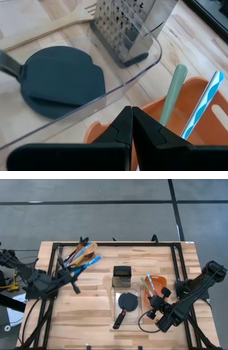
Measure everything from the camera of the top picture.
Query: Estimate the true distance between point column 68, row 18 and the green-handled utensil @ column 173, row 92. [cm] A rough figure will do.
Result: Around 26 centimetres
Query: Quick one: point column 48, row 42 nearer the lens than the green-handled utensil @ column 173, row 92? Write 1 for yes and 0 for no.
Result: 0
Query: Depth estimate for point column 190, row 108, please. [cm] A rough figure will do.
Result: Around 25 centimetres
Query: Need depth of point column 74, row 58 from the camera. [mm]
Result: Around 264 millimetres
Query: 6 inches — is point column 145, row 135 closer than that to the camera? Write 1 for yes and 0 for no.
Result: 1
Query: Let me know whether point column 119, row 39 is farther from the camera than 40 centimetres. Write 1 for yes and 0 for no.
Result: 0
